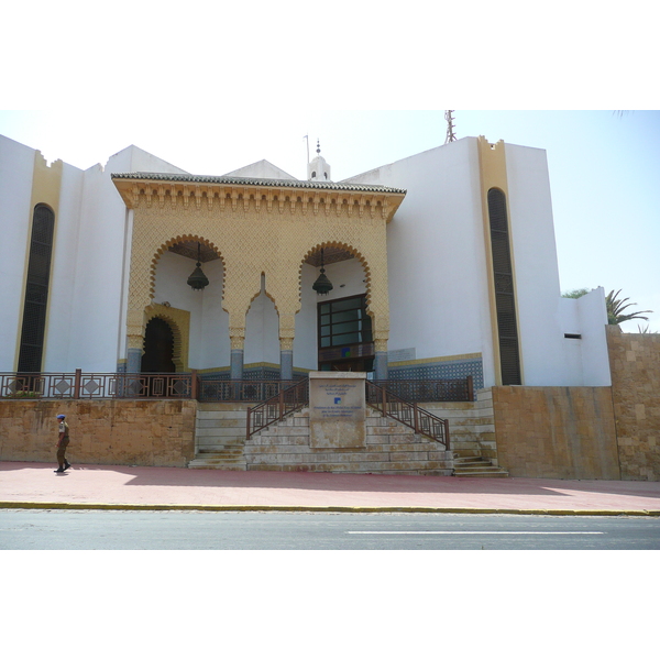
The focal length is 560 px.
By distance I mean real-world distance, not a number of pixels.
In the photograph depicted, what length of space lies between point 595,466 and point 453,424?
3.62 metres

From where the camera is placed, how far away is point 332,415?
1259 cm

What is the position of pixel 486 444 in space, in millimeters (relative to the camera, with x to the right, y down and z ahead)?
(3926, 2879, 14016)

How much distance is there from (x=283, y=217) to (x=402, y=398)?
6069 mm

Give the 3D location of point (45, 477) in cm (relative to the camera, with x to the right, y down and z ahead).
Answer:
(-514, 267, 1012)

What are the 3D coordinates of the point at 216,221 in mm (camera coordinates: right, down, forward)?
(-3166, -3013, 15562)

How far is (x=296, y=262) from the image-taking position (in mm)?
15688

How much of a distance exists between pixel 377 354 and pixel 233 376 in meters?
3.99

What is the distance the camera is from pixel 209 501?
8.36 metres

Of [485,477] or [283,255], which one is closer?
[485,477]

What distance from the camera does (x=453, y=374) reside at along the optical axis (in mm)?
15555

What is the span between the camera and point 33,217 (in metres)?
16.7

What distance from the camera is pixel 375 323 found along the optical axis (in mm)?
15633

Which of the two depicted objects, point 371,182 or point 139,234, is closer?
point 139,234

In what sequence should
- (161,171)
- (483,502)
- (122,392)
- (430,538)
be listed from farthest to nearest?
(161,171) > (122,392) > (483,502) > (430,538)

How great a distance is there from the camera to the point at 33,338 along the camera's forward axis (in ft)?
52.7

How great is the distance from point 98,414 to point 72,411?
592 mm

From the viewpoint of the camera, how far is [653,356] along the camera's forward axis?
1493 cm

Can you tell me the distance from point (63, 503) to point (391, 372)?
35.1 feet

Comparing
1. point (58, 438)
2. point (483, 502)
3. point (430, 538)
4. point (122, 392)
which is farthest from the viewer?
point (122, 392)

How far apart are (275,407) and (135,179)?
7259 millimetres

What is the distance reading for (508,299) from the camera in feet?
52.0

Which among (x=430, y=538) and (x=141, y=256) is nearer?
(x=430, y=538)
